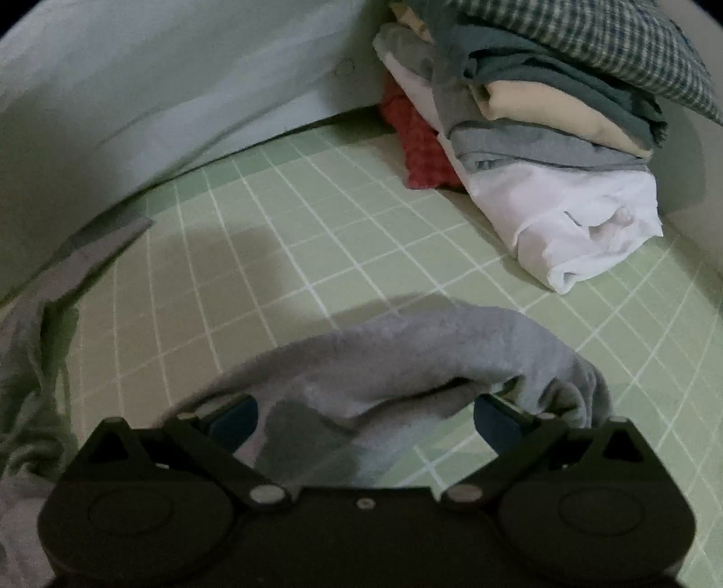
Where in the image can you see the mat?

(316, 235)

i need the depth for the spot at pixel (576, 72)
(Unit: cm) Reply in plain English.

Relative to the camera, the spot at pixel (576, 72) sits at a depth of 15 cm.

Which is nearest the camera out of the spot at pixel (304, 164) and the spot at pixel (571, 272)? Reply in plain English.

Comparing the spot at pixel (304, 164) and the spot at pixel (571, 272), the smaller distance from the camera belongs to the spot at pixel (571, 272).

